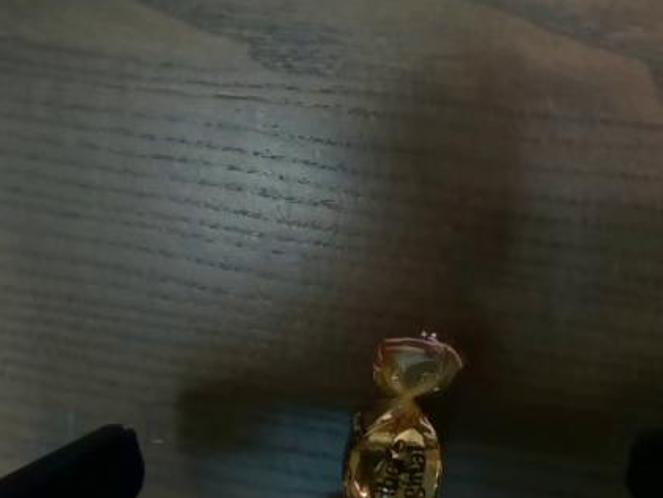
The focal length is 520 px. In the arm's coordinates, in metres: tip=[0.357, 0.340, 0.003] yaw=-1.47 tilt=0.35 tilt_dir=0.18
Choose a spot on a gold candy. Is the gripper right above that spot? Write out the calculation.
Gold candy: at (396, 453)
Where the gripper would land: (397, 423)
Error right in the image ~ -0.001 m
Error up in the image ~ -0.006 m
Image right, in the arm's axes = (cos(yaw), sin(yaw)) = (cos(-1.47), sin(-1.47)) = (0.101, -0.995)
Image up, in the arm's axes = (-sin(yaw), cos(yaw)) = (0.995, 0.101)
Move = error right * image right + error up * image up = -0.001 * (0.101, -0.995) + (-0.006) * (0.995, 0.101) = (-0.006, 0.000) m
New position = tip + move = (0.357, 0.340) + (-0.006, 0.000) = (0.351, 0.340) m
Distance to move = sqrt((-0.006)**2 + 0.000**2) = 0.006 m
Lined up (within 0.02 m)? 0.006 < 0.02, so yes
